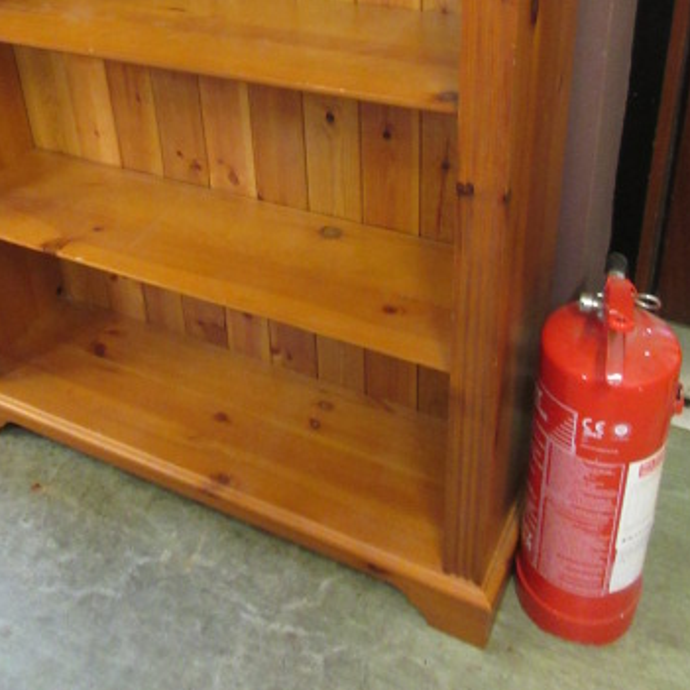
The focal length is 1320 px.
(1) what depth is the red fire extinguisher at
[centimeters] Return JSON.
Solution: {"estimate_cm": 153}
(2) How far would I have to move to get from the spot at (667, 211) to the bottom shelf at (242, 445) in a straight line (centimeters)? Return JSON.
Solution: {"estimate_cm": 70}
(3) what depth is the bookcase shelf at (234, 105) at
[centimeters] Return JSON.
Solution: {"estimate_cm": 180}
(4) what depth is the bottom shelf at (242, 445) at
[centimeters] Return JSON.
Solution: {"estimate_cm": 188}
